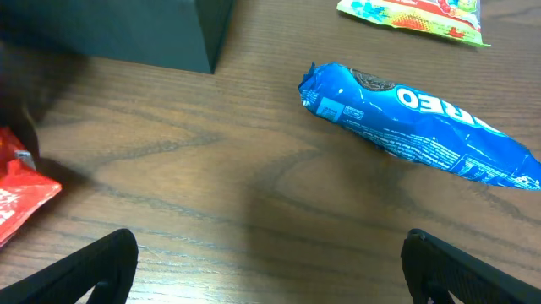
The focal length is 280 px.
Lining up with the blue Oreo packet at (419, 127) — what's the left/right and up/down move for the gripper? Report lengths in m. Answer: Right 0.11 m, up 0.01 m.
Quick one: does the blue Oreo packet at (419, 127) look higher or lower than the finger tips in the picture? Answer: Higher.
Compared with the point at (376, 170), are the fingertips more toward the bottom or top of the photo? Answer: Bottom.
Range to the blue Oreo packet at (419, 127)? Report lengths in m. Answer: About 0.19 m.
